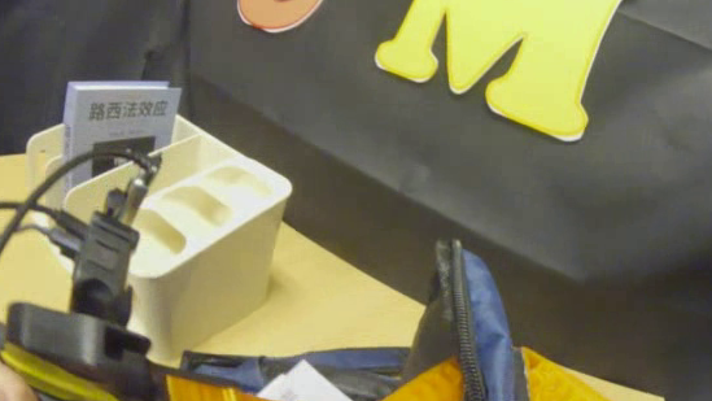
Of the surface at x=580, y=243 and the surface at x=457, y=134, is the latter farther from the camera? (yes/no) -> yes
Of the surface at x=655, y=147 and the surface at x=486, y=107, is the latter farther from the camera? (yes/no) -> yes
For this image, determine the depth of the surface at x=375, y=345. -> about 54 centimeters
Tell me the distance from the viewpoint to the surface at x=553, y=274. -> about 50 centimeters
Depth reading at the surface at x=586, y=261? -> about 47 centimeters
